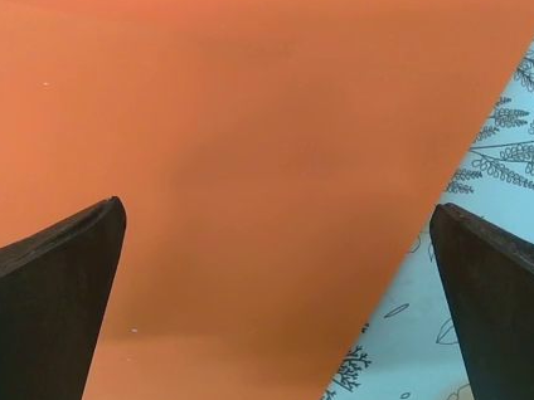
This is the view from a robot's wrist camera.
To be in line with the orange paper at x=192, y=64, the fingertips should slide 3.3 centimeters left.
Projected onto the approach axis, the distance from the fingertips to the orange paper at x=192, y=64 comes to 6.6 centimeters.
